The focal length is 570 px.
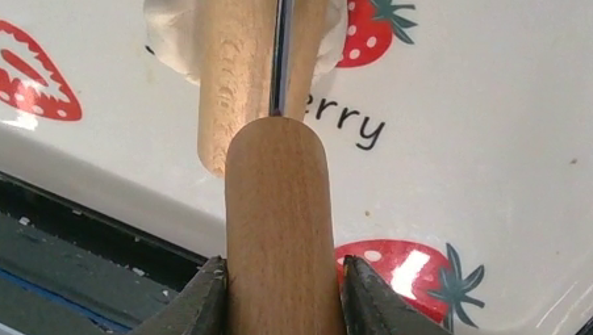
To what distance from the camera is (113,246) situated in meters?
0.33

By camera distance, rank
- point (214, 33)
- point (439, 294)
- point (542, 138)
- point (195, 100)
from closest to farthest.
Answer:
1. point (214, 33)
2. point (542, 138)
3. point (195, 100)
4. point (439, 294)

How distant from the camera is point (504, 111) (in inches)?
8.54

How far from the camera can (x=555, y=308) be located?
0.852 ft

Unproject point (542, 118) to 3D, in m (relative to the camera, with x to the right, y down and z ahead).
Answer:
(0.093, -0.018, 0.214)

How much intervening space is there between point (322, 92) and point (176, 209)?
0.11 meters

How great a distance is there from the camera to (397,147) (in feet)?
0.79

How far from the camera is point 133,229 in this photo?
0.31 meters

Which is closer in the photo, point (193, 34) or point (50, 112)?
point (193, 34)

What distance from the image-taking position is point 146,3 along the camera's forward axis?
0.716 ft

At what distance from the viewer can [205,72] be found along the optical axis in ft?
0.65

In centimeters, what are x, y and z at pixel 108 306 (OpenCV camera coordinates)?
(-12.2, 9.1, 36.2)

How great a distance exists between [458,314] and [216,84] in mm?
171

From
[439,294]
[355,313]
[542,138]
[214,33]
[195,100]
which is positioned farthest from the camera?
[439,294]

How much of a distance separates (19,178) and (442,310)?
0.24m

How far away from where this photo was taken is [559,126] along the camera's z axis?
0.702 feet

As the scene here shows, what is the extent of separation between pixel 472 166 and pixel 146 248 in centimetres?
18.9

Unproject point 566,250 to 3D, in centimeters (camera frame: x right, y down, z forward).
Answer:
(11.6, 3.6, 24.1)

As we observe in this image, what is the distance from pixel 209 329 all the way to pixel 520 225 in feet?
0.59

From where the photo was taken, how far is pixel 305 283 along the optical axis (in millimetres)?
120

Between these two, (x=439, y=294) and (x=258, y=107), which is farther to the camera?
(x=439, y=294)

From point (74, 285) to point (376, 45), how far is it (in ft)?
0.84

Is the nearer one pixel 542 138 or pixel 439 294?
pixel 542 138
